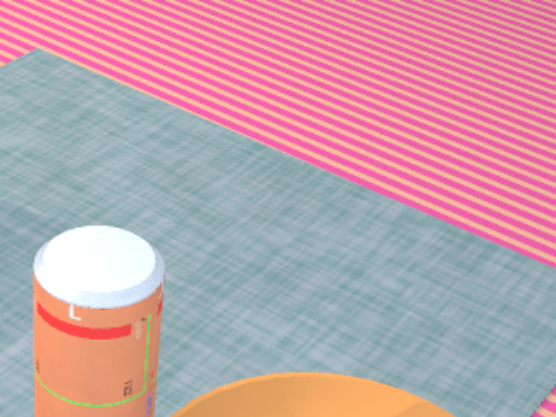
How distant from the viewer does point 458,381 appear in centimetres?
67.3

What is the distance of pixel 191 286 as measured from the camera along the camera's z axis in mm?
714

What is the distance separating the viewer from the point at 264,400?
592mm

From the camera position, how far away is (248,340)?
26.81 inches

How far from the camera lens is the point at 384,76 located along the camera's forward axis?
952 mm

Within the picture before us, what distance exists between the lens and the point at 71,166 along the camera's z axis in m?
0.804

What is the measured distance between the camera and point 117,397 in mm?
514

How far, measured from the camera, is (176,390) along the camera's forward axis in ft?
2.103
